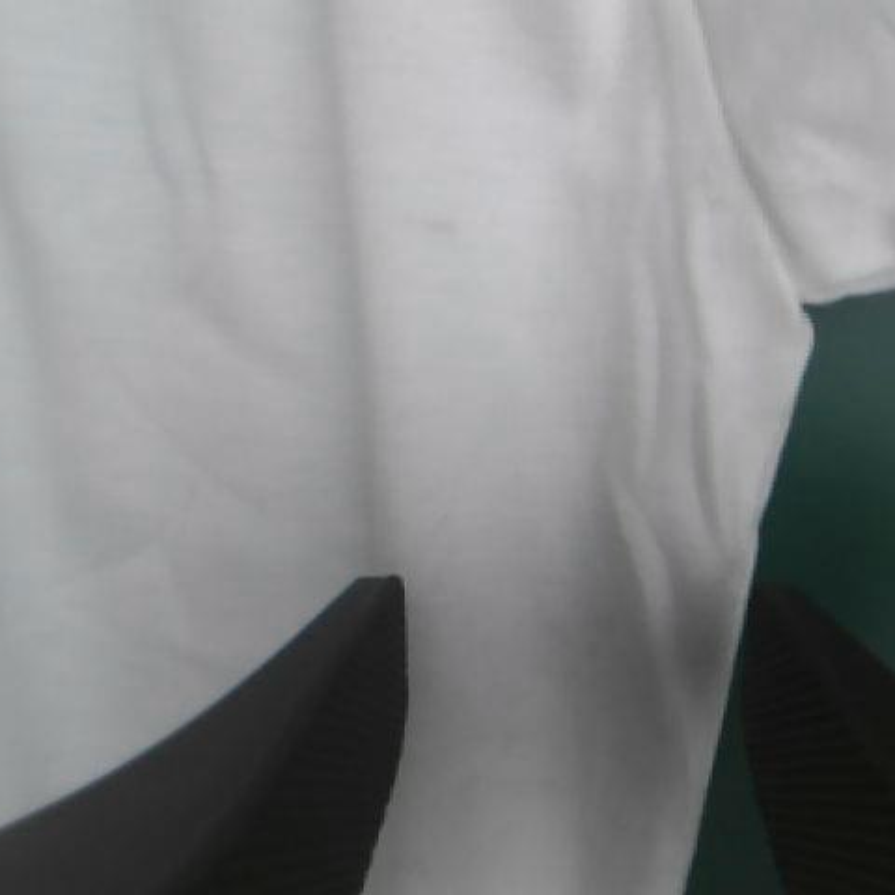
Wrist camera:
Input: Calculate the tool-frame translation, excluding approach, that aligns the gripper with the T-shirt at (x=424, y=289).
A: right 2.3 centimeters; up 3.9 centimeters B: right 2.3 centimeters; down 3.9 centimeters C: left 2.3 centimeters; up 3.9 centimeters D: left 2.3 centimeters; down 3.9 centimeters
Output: C
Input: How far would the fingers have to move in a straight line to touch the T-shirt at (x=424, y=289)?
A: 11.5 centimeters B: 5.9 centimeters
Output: B
